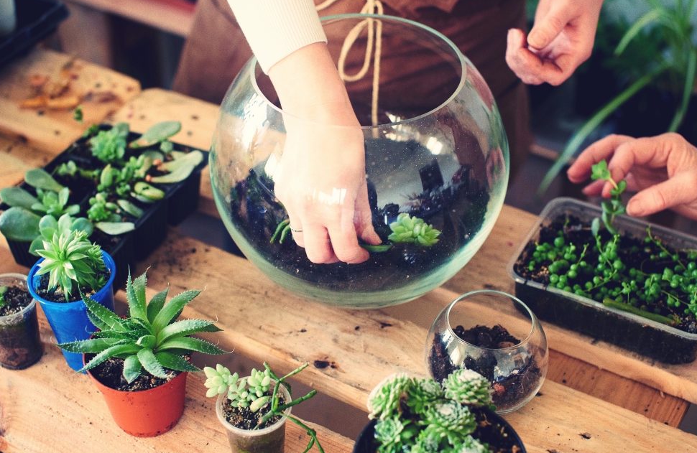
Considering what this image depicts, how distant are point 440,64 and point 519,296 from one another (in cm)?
33

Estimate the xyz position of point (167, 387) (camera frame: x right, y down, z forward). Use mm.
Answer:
(-192, 171, 766)

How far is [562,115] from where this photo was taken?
252cm

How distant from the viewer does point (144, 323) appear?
2.57 feet

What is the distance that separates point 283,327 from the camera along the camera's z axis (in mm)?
914

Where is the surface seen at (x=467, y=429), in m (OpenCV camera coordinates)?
(0.11, 0.18, 0.65)

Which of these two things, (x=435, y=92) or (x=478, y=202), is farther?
(x=435, y=92)

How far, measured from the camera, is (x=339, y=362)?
88 cm

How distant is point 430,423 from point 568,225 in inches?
18.5

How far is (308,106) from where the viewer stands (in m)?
0.76

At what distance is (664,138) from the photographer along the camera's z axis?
1.02 meters

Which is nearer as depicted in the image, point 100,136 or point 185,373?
point 185,373

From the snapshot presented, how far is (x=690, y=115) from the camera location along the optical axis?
6.51ft

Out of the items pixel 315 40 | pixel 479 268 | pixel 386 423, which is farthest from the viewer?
pixel 479 268

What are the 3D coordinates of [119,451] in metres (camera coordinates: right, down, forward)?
(-0.25, 0.25, 0.79)

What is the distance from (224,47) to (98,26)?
0.99 metres

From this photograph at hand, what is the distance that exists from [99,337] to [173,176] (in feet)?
1.03

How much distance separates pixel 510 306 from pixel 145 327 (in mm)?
419

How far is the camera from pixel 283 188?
0.78m

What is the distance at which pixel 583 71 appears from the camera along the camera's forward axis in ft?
7.42

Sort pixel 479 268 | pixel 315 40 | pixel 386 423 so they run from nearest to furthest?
pixel 386 423 < pixel 315 40 < pixel 479 268

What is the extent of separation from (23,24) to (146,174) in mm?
551

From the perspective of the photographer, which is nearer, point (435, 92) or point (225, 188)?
point (225, 188)
